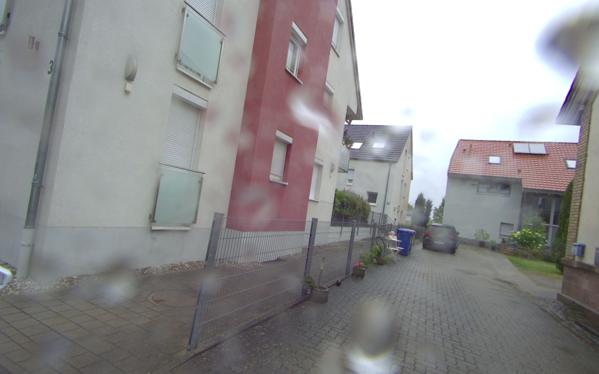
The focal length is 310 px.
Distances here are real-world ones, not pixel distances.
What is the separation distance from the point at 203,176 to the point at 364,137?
81.1 feet

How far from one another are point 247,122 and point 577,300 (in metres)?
9.27

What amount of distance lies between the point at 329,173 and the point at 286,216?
4438mm

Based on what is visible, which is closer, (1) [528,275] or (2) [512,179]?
(1) [528,275]

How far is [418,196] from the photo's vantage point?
3571 cm

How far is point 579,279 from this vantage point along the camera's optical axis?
7781 millimetres

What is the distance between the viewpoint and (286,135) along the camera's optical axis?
8.30 meters

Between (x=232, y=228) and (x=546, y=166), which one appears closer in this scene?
(x=232, y=228)

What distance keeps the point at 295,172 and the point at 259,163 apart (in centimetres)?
186

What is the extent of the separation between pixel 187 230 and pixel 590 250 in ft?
31.1

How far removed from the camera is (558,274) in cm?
1424

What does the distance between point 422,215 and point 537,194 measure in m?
12.2

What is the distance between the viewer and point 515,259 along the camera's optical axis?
18245 mm

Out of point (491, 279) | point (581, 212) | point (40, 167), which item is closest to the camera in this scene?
point (40, 167)

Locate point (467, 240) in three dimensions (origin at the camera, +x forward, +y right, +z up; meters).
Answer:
(26.28, 14.26, -3.73)

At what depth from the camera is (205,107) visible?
20.8ft

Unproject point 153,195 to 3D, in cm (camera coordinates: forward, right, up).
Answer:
(548, -263, 0)

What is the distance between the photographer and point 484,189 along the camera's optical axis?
26385mm

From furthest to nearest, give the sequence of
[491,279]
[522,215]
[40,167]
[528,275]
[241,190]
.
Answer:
[522,215], [528,275], [491,279], [241,190], [40,167]

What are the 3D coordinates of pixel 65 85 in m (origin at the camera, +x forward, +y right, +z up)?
(4.19, -3.21, 1.45)

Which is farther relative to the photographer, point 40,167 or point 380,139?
point 380,139

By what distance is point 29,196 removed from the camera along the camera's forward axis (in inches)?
173

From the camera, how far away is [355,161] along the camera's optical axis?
26.4m
